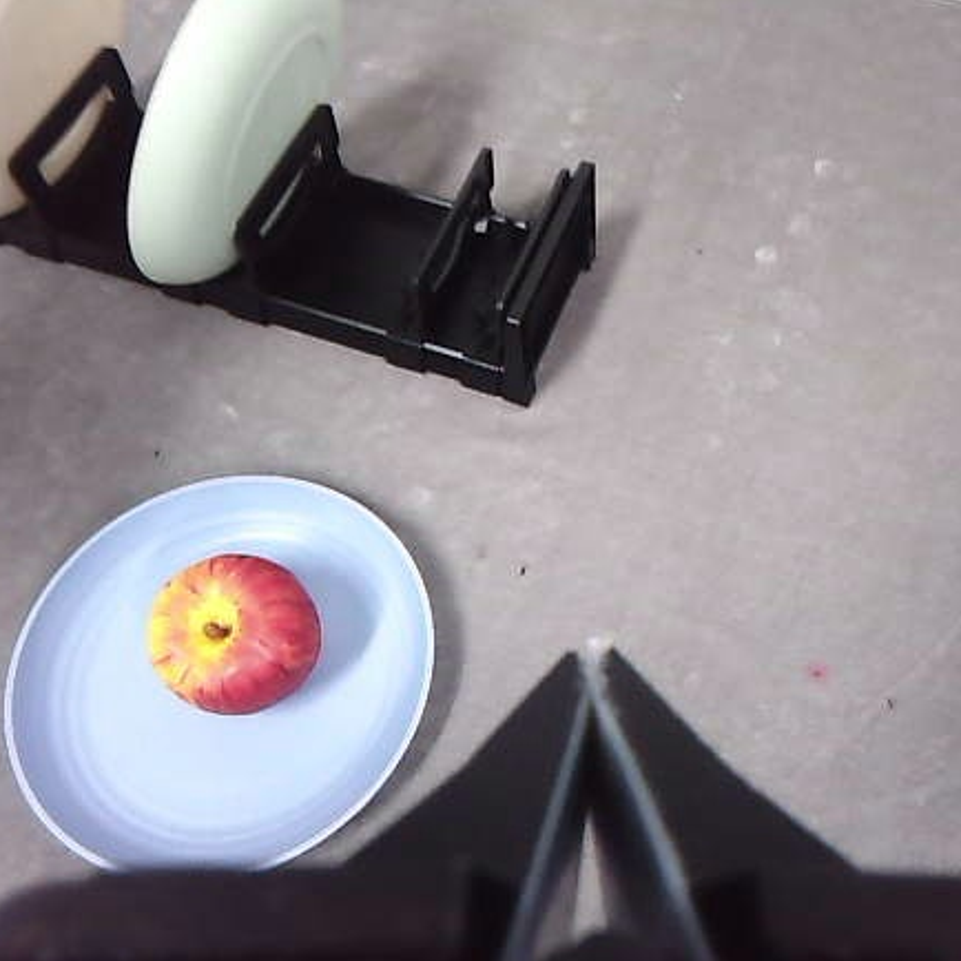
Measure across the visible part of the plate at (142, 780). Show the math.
True size ~ 20.1 cm
Opposite edges: (9, 672), (430, 672)
Apparent size = 430 - 9 = 421 px
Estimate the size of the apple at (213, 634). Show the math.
True size ~ 7.3 cm
Opposite edges: (149, 634), (319, 634)
Apparent size = 319 - 149 = 170 px
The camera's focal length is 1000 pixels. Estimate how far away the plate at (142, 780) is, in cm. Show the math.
Distance = focal length * true size / apparent size = 1000 * 20.1 / 421 = 47.7 cm
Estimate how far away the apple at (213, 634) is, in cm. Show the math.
Distance = focal length * true size / apparent size = 1000 * 7.3 / 170 = 42.9 cm
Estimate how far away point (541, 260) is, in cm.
52.5
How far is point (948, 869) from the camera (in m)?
0.461
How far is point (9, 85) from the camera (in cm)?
53.6
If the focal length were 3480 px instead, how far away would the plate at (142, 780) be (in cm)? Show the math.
Distance = focal length * true size / apparent size = 3480 * 20.1 / 421 = 166.1 cm
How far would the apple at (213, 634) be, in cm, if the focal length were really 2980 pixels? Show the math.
Distance = focal length * true size / apparent size = 2980 * 7.3 / 170 = 128.0 cm
